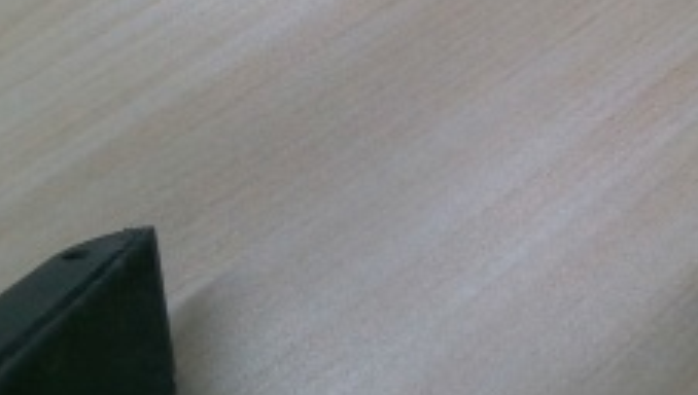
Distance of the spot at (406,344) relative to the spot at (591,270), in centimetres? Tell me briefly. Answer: As the crow flies, the spot at (591,270) to the spot at (406,344) is 3 centimetres.
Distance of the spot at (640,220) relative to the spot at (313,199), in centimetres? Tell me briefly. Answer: As the crow flies, the spot at (313,199) to the spot at (640,220) is 5 centimetres.
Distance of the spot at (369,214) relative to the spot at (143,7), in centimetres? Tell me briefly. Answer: As the crow flies, the spot at (143,7) to the spot at (369,214) is 7 centimetres.
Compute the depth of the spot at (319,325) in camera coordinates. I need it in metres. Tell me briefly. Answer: Along the camera's viewing axis, the spot at (319,325) is 0.10 metres out.
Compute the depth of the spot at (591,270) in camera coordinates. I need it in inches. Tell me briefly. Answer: The spot at (591,270) is at a depth of 4 inches.
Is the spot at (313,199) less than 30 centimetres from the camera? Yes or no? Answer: yes
